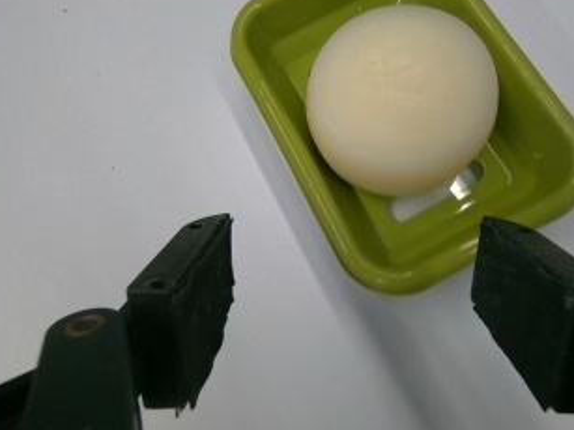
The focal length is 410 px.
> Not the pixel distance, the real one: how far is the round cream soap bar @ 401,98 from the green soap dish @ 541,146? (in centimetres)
Somewhere around 6 centimetres.
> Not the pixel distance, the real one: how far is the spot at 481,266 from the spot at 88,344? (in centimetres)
Somewhere around 8 centimetres.
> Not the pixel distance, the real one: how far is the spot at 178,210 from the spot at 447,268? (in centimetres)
Somewhere around 12 centimetres.
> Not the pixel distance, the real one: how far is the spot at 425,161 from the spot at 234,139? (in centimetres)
Somewhere around 9 centimetres.
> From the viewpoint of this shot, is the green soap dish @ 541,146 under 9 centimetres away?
No
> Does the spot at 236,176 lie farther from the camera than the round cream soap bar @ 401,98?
Yes
